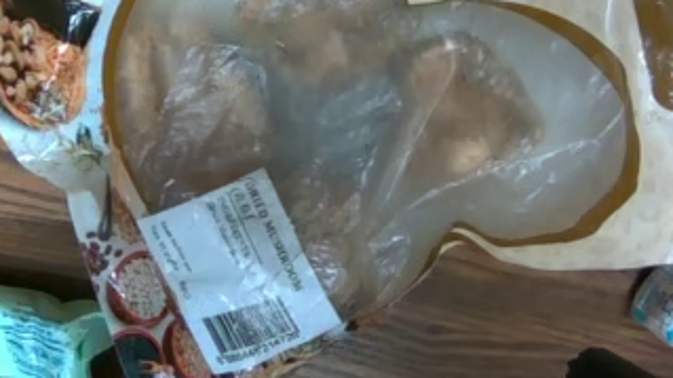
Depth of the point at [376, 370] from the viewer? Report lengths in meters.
0.229 m.
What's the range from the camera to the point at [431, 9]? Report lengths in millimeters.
176 mm.
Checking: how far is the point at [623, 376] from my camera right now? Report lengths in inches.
3.6 in.
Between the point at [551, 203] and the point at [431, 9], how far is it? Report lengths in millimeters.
60 mm.
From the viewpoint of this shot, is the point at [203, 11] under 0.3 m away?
Yes.
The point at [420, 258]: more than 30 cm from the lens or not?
No.
